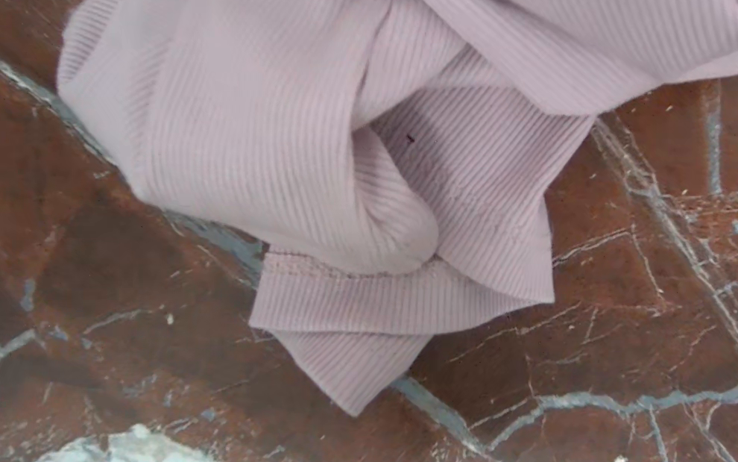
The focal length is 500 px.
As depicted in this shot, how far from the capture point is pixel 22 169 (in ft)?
0.53

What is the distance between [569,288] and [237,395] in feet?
0.32

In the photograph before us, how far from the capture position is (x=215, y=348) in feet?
0.49

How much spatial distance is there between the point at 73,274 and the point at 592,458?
0.15 metres

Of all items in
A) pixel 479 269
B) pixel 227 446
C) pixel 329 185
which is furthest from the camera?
pixel 227 446

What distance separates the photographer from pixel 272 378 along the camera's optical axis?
0.484 feet

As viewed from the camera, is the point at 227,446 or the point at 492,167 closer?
the point at 492,167

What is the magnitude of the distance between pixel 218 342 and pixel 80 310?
0.04 m

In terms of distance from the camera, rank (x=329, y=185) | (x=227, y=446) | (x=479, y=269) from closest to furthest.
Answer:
(x=329, y=185)
(x=479, y=269)
(x=227, y=446)

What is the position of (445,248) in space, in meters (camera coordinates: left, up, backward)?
(-0.020, -0.004, -0.124)

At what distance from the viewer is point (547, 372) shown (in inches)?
5.40

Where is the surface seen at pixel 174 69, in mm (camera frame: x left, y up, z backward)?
(39, 31, -112)

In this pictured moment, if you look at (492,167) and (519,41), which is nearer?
(519,41)

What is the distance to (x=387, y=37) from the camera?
101mm

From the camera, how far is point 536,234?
4.91 inches

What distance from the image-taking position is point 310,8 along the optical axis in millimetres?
106

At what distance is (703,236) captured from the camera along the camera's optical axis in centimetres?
13.4

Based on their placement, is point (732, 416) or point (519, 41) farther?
point (732, 416)

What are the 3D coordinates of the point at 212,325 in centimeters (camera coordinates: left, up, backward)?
(4.3, -2.5, -15.1)

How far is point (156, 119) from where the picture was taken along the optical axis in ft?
0.36

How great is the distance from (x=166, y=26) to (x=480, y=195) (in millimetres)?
79

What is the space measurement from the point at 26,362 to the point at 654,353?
177 mm
